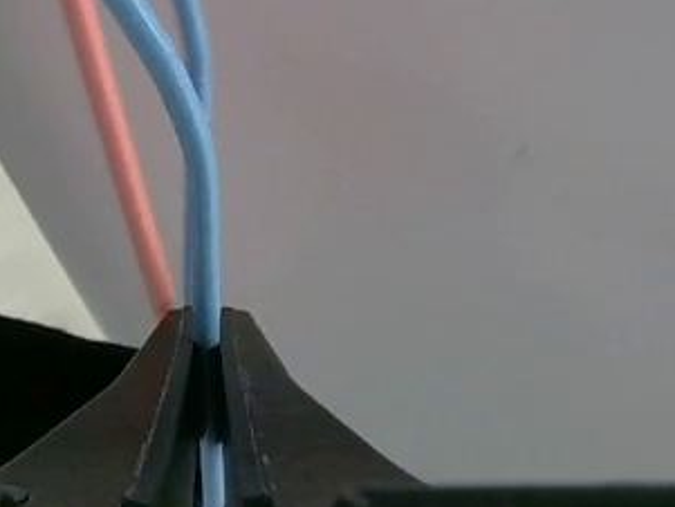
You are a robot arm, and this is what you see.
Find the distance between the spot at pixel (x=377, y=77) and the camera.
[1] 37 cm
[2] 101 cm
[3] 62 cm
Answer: 3
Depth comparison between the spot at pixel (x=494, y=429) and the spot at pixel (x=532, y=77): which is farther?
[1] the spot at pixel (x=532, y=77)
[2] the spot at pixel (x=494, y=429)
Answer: 2
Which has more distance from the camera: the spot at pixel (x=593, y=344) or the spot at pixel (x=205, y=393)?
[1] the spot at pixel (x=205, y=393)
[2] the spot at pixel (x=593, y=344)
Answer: 2
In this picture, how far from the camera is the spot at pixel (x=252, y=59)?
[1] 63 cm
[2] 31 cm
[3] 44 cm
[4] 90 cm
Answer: 1
